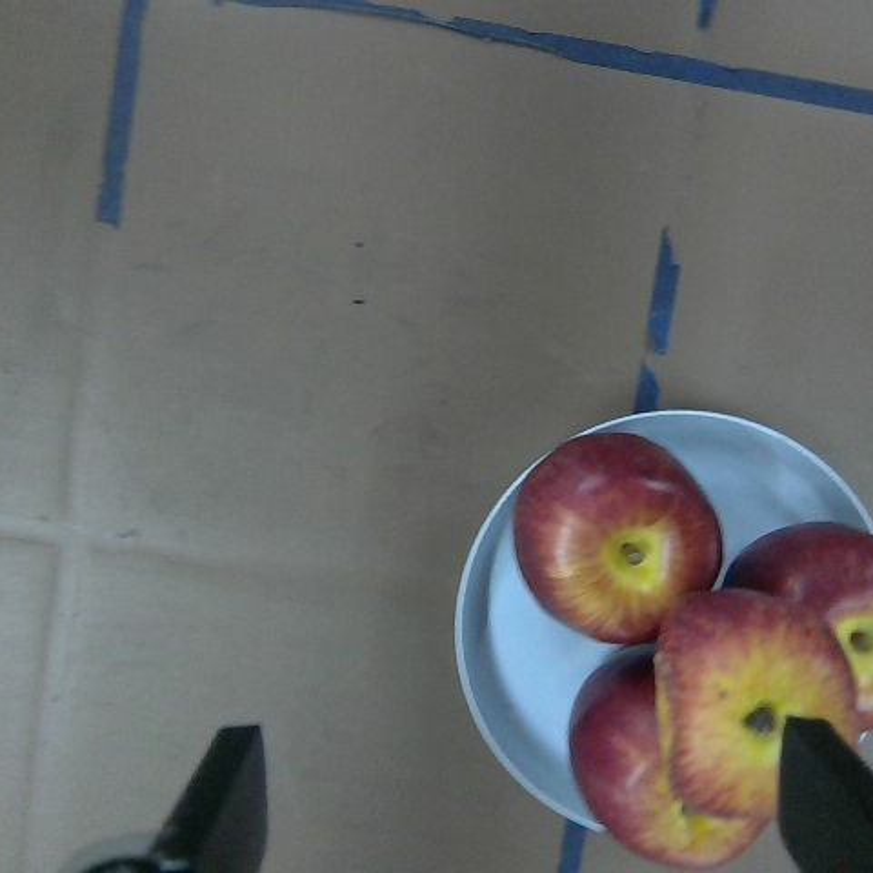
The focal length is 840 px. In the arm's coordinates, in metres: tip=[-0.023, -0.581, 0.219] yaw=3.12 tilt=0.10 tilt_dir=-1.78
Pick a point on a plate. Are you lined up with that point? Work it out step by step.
Plate: at (526, 664)
Where the gripper would land: (480, 575)
Gap right in the picture ≈ 0.020 m
Gap up in the picture ≈ -0.040 m
Picture right, in the arm's axes = (cos(yaw), sin(yaw)) = (cos(3.12), sin(3.12)) = (-1.000, 0.022)
Picture up, in the arm's axes = (-sin(yaw), cos(yaw)) = (-0.022, -1.000)
Move = gap right · picture right + gap up · picture up = 0.020 · (-1.000, 0.022) + (-0.040) · (-0.022, -1.000) = (-0.019, 0.040) m
Goal = tip + move = (-0.023, -0.581) + (-0.019, 0.040) = (-0.042, -0.541) m
Distance to move = √((-0.019)² + 0.040²) = 0.044 m
Lined up (within 0.02 m)? 0.044 ≥ 0.02, so no
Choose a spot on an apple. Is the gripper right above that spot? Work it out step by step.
Apple: at (615, 526)
Where the gripper would land: (480, 575)
Gap right in the picture ≈ 0.045 m
Gap up in the picture ≈ 0.026 m
Picture right, in the arm's axes = (cos(yaw), sin(yaw)) = (cos(3.12), sin(3.12)) = (-1.000, 0.022)
Picture up, in the arm's axes = (-sin(yaw), cos(yaw)) = (-0.022, -1.000)
Move = gap right · picture right + gap up · picture up = 0.045 · (-1.000, 0.022) + 0.026 · (-0.022, -1.000) = (-0.046, -0.025) m
Goal = tip + move = (-0.023, -0.581) + (-0.046, -0.025) = (-0.069, -0.606) m
Distance to move = √((-0.046)² + (-0.025)²) = 0.052 m
Lined up (within 0.02 m)? 0.052 ≥ 0.02, so no
